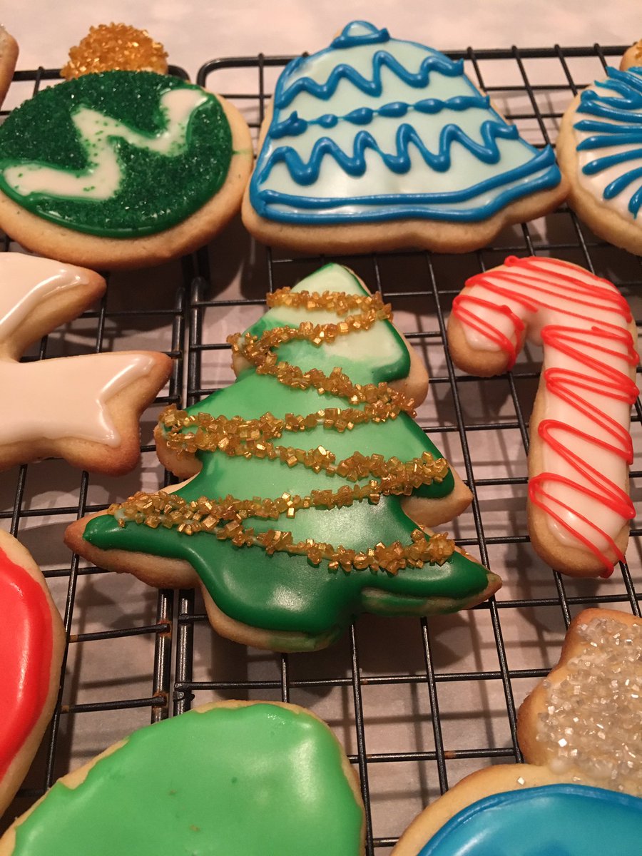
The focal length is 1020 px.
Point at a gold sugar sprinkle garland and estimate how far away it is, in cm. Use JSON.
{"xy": [277, 538], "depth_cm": 20.8}
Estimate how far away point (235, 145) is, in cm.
27.3
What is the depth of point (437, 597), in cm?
21.1
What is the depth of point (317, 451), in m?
0.217
